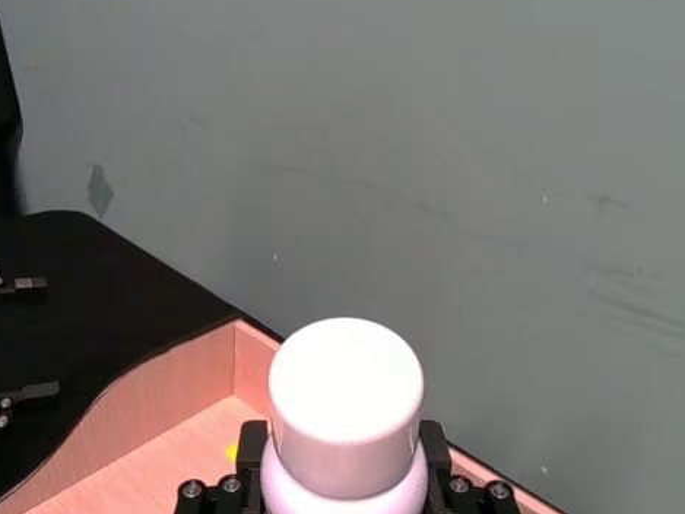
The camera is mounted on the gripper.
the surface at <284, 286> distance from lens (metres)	0.56
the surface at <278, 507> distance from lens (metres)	0.13
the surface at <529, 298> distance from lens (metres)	0.40
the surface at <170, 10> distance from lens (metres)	0.55
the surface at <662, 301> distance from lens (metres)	0.34
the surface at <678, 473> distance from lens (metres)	0.36
